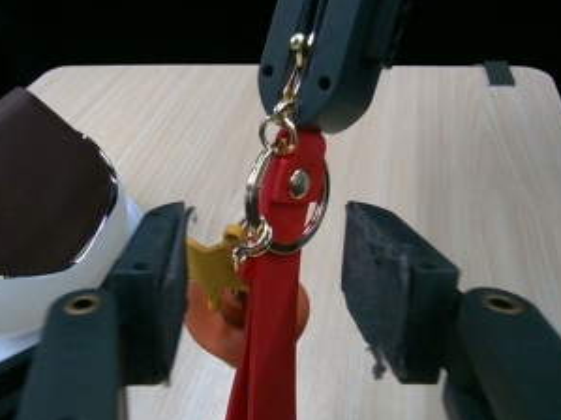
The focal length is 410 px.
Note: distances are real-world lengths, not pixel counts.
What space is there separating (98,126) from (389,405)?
37.7cm

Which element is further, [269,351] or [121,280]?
[269,351]

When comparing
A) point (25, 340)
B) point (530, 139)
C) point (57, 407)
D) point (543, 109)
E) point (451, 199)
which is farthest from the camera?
point (543, 109)

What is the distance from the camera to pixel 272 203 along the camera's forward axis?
0.331ft

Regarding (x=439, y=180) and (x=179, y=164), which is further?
(x=179, y=164)

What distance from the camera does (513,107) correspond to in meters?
0.38

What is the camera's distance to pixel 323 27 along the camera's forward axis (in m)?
0.09

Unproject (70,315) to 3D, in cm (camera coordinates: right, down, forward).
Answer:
(-3.5, 1.8, 6.4)

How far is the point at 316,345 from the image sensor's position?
0.23m

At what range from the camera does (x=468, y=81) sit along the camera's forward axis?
422mm

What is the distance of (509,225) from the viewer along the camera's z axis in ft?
0.94

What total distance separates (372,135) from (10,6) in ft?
3.97

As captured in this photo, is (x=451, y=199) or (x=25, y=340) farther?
(x=451, y=199)

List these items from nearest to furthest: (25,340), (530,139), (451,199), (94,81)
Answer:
(25,340) → (451,199) → (530,139) → (94,81)

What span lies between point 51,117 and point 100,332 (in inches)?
7.70

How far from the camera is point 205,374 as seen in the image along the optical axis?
0.740 feet

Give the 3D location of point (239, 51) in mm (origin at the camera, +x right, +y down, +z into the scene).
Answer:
(-97, -369, 936)

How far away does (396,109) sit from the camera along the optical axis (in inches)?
15.60

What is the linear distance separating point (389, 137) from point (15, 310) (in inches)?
12.11

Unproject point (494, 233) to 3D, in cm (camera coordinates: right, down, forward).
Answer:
(13.9, 1.5, 28.4)

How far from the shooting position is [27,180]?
0.657 feet

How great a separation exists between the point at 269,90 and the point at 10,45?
4.671 ft

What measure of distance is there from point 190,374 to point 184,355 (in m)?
0.01
